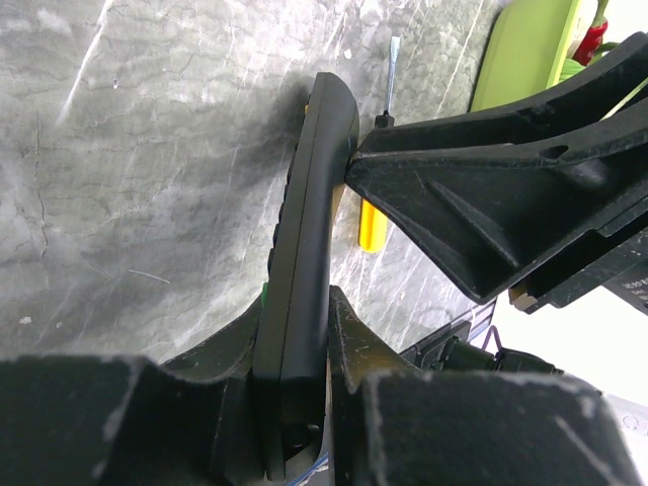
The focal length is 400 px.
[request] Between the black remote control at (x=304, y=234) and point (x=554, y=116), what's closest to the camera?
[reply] The black remote control at (x=304, y=234).
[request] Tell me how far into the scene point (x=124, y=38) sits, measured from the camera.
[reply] 0.139m.
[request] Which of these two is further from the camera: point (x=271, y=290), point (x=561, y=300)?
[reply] Point (x=561, y=300).
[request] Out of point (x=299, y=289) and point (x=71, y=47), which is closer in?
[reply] Point (x=299, y=289).
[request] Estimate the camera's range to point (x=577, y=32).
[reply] 0.382m.
